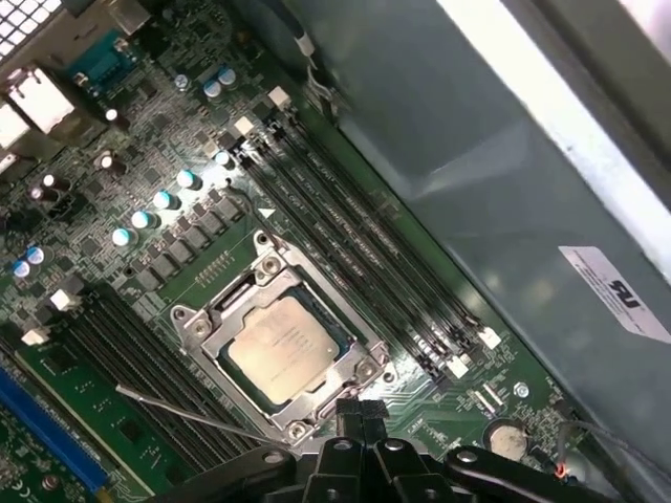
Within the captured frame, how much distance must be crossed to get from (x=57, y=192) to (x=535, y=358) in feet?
0.836

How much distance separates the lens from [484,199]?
0.127 metres

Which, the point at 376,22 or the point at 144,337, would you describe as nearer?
the point at 376,22

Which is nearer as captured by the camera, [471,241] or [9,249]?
[471,241]

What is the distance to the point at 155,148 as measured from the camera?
0.668 ft

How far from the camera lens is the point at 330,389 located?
20.6cm

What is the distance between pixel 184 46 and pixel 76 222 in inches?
4.01

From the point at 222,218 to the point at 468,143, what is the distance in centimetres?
13.2

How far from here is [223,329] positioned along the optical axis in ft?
0.663

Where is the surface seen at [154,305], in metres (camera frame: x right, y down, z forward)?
(-0.091, 0.024, 0.207)

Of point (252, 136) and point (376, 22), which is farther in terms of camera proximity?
point (252, 136)

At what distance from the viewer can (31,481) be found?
0.181m

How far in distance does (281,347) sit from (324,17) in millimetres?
142

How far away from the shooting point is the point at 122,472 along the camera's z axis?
0.695 ft

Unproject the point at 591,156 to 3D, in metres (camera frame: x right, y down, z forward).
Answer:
(0.037, -0.014, 0.059)

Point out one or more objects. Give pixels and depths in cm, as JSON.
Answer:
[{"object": "green motherboard", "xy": [158, 242], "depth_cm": 20.5}, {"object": "thin metal lever", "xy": [178, 410], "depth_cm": 20.4}]

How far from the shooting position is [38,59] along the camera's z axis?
0.566ft

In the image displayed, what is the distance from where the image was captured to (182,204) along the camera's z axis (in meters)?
0.206
